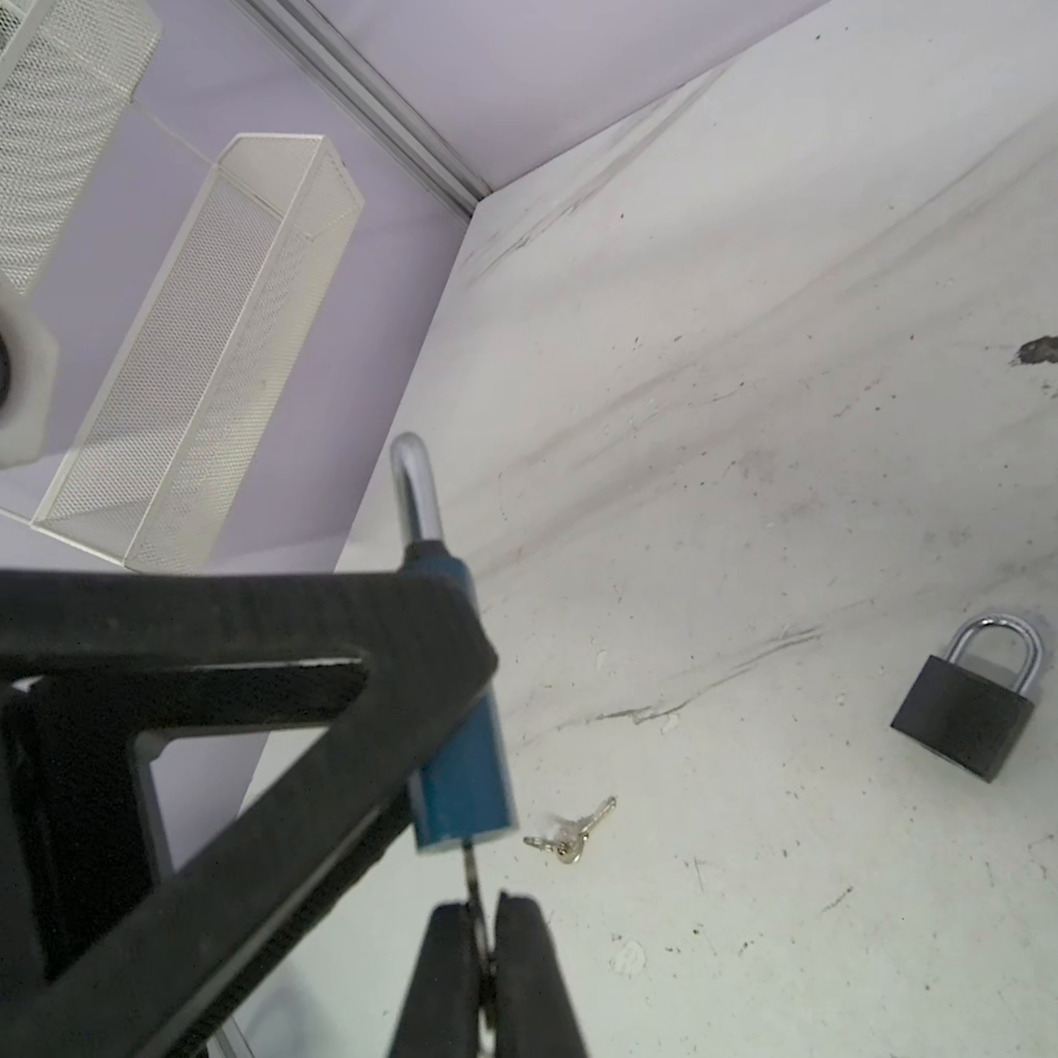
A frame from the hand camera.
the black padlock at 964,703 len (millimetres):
51
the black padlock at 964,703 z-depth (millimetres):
233
